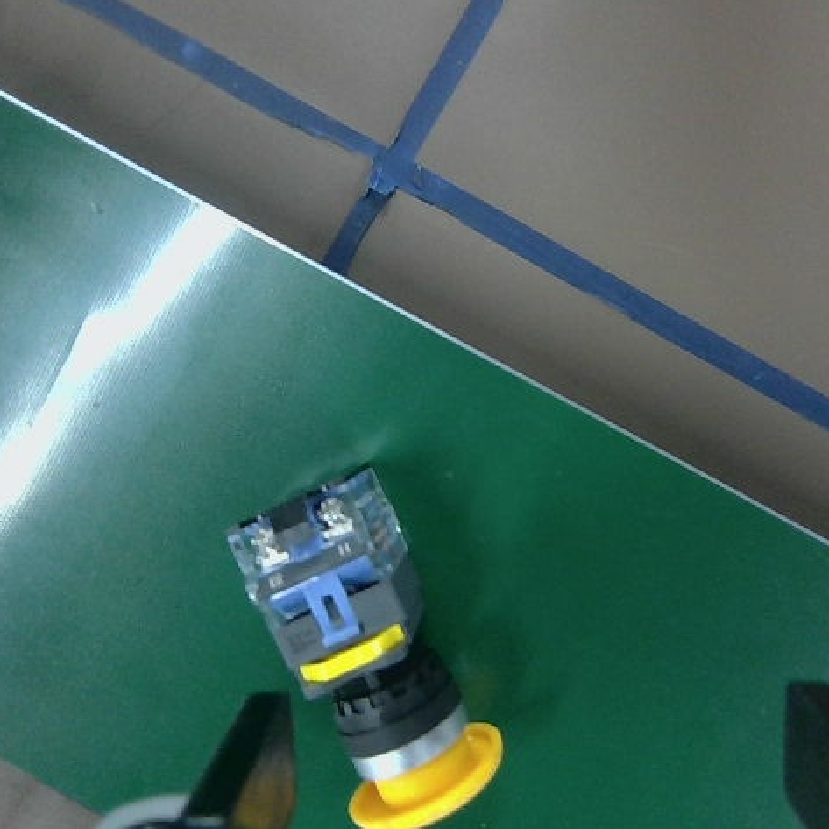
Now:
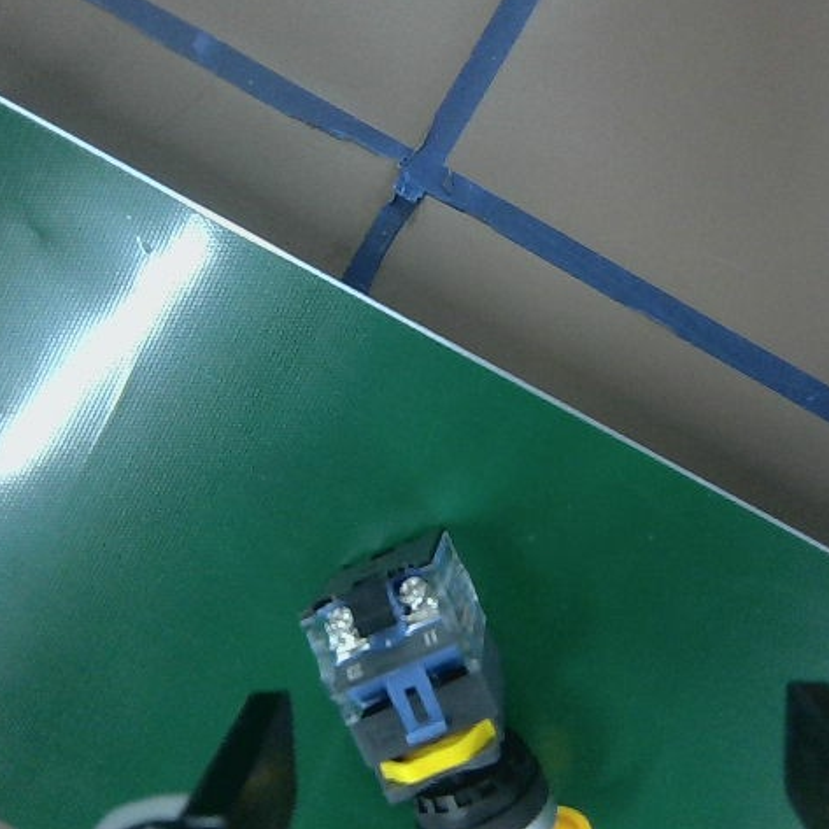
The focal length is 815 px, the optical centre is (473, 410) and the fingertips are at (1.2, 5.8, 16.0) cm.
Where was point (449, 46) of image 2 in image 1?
[418, 50]
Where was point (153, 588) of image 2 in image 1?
[104, 520]
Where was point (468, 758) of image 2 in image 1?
[377, 657]
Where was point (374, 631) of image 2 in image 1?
[293, 545]
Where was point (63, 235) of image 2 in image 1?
[22, 196]
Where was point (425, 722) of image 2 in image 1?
[339, 627]
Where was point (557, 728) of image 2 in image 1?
[474, 650]
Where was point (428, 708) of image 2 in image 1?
[343, 615]
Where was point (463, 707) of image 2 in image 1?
[375, 613]
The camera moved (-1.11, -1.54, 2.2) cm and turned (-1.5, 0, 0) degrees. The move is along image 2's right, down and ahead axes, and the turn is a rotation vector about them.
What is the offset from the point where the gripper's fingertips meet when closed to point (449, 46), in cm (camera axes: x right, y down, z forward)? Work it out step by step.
Match in image 1: (418, 50)
Lens distortion: small
Corrected for the turn = (418, 50) rotated by (1.5, 0, 0) degrees = (417, 24)
Disparity in x = 417 − 449 = -32 px
Pixels from centre = 417 − 473 = -56 px
Depth = (focal length × move right − pixels from centre × move ahead) / disparity = (815 × (-1.11) − (-56) × 2.2) / (-32) = (-904.65 − (-123.2)) / (-32) = -781.45 / (-32) = 24.4 cm
Right of the camera = (x − centre x) × depth / focal length = (449 − 473) × 24.4 / 815 = -0.7 cm
Down from the camera = (y − centre y) × depth / focal length = (46 − 410) × 24.4 / 815 = -10.9 cm
Offset = (right, down, depth) − fingertips = (-0.7, -10.9, 24.4) − (1.2, 5.8, 16.0) = (-1.9, -16.7, 8.4) cm
Between the fingers? no
